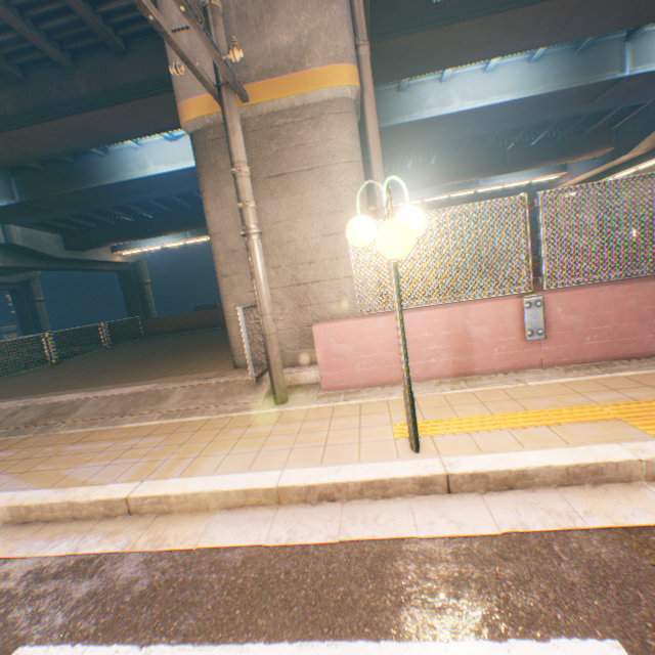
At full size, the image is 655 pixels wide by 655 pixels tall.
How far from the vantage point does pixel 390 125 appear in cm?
1423

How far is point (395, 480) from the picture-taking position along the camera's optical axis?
103 inches

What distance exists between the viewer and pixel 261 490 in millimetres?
2752

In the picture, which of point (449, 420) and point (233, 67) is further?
point (233, 67)

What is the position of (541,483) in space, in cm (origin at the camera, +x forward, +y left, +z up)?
(249, -163, -119)

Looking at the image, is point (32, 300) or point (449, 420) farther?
point (32, 300)

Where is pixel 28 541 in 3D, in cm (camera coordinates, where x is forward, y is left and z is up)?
(280, 256, -183)

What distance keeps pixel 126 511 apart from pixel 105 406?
3.05 metres

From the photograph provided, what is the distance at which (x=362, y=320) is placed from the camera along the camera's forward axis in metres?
4.57

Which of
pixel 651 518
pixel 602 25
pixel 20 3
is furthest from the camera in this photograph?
pixel 602 25

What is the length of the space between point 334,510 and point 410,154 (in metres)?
24.4

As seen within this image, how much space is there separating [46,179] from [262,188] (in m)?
17.1

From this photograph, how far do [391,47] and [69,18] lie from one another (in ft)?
28.6

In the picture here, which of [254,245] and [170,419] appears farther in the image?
[170,419]

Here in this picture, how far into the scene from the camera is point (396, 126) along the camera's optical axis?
14.4m

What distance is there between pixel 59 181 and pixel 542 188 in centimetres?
3848

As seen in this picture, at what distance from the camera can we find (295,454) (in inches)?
125

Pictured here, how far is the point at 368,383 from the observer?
15.4 ft

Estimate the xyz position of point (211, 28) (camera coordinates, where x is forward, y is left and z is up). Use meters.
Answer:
(3.93, 1.39, 3.59)

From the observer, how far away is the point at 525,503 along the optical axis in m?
2.39

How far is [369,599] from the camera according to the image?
187 centimetres

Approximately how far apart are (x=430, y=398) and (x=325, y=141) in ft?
15.0

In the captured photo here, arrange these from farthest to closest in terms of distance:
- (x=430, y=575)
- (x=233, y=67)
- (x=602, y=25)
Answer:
(x=602, y=25)
(x=233, y=67)
(x=430, y=575)
